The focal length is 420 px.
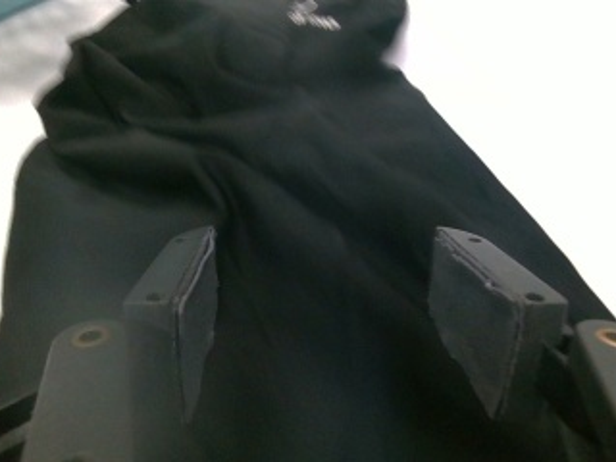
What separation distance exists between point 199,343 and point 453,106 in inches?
7.24

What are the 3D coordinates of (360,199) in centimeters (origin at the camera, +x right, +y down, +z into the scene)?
(2.3, -1.4, 18.7)

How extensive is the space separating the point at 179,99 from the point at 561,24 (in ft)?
0.74

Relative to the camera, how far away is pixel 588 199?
0.17 m

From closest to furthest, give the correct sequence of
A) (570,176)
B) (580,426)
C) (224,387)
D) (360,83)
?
(580,426)
(224,387)
(570,176)
(360,83)

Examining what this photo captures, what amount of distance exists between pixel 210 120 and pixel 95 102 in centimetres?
7.0

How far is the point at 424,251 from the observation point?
0.559 feet

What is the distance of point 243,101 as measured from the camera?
0.23 metres

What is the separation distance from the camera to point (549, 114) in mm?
206

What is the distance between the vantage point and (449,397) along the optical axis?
0.12m

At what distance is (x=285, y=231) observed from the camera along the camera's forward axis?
17.9cm

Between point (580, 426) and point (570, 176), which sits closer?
point (580, 426)

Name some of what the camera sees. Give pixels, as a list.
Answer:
- small pale logo (310, 18)

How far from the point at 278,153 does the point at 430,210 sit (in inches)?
2.98

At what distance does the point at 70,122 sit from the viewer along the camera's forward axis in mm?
219

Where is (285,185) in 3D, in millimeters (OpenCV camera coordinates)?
(-11, -21, 194)

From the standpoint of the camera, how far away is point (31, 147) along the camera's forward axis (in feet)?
0.68
